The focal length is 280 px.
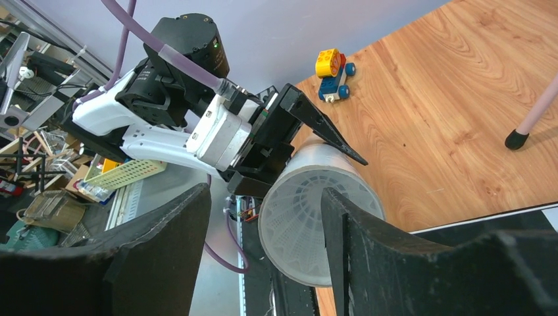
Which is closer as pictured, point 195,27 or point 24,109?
point 195,27

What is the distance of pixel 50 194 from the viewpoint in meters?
2.444

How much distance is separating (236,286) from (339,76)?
0.452 metres

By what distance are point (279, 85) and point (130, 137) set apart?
398 mm

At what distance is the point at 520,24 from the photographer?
0.477 metres

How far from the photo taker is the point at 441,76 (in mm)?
503

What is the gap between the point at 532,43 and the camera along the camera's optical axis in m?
0.449

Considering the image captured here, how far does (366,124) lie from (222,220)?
348 mm

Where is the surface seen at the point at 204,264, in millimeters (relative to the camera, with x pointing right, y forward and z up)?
(-140, 553, -213)

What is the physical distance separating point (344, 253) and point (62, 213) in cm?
306.4

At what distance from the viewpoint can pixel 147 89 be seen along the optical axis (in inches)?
12.45

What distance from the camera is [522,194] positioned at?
35.3 cm

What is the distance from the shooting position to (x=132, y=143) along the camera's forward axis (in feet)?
1.640

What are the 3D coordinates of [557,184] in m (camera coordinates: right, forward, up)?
(0.341, 0.340, -0.034)

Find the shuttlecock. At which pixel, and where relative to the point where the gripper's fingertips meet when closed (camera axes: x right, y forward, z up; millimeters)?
(297,205), offset (18, 11, -10)

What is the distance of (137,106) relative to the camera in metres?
0.331

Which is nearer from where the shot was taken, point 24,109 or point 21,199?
point 24,109

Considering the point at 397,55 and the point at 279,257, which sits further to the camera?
the point at 397,55
